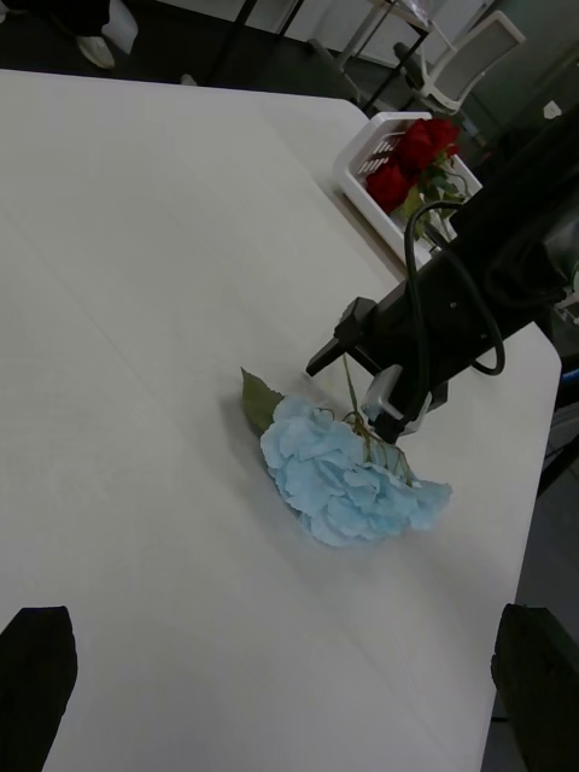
* **the blue flower longest visible dimension:** 14.6 cm.
* **true distance the blue flower at (x=325, y=471) to the red rose at (x=389, y=186):** 54.3 cm.
* **required jaw opening for the blue flower:** 8.4 cm.
* **estimated depth of the blue flower:** 36.2 cm.
